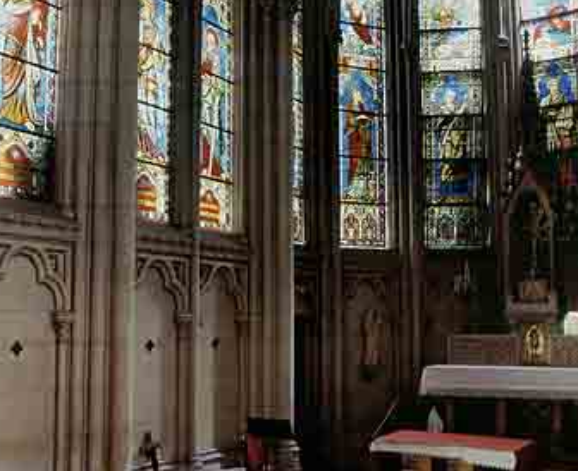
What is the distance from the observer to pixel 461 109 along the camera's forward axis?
1981cm

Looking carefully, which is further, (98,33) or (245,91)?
(245,91)

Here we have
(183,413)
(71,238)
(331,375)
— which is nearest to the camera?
(71,238)

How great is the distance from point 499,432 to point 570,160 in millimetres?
6381

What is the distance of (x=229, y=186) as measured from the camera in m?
15.5

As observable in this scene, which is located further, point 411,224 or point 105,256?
point 411,224

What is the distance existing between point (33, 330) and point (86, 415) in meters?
1.25

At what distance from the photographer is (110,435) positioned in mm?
11804

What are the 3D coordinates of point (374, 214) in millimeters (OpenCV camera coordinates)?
(1664, -438, 19305)

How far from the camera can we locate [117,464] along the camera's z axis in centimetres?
1176

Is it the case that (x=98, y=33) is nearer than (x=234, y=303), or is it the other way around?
(x=98, y=33)

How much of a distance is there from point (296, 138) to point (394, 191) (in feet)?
7.95

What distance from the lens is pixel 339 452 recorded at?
17998mm

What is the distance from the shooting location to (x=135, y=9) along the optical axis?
1219 centimetres

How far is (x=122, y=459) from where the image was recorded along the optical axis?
11794 mm

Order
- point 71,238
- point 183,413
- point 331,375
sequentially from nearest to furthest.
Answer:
point 71,238
point 183,413
point 331,375

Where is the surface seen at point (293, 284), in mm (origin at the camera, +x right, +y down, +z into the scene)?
(62, 802, 16351)

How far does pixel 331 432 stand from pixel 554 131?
23.6 feet

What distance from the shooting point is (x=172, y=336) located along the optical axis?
543 inches

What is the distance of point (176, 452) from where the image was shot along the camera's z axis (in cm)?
1371

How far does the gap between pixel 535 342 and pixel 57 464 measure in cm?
788

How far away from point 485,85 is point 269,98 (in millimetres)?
5890

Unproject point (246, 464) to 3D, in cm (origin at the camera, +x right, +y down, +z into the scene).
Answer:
(-59, 312, 1364)
